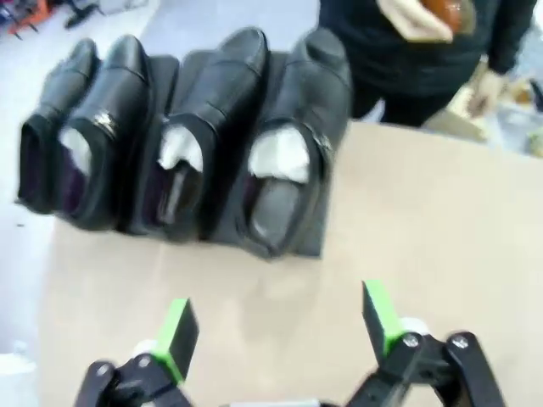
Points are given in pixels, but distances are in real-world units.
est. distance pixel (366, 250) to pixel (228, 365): 24 centimetres
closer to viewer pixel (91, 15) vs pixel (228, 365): pixel (228, 365)
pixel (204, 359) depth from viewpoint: 38 centimetres
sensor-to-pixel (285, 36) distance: 168 centimetres
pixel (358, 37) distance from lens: 48 centimetres
